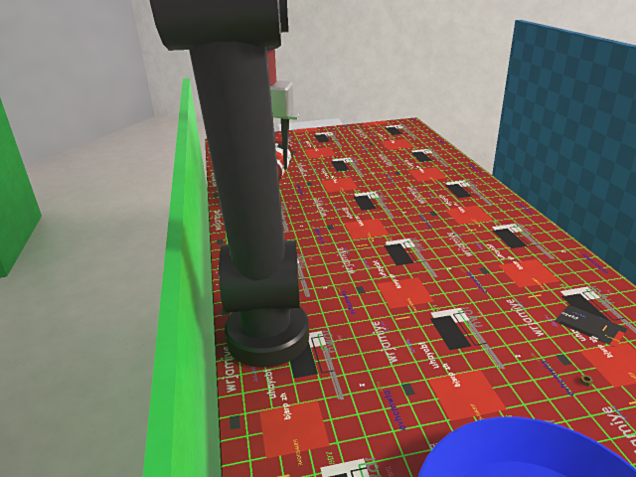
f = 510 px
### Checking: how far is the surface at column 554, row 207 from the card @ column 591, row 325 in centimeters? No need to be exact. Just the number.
85

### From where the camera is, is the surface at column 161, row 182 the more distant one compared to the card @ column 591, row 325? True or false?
true

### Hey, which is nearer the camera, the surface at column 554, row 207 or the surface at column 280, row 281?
surface at column 280, row 281

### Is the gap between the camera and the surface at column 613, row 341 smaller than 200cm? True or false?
true

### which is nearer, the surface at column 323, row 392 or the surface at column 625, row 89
surface at column 323, row 392

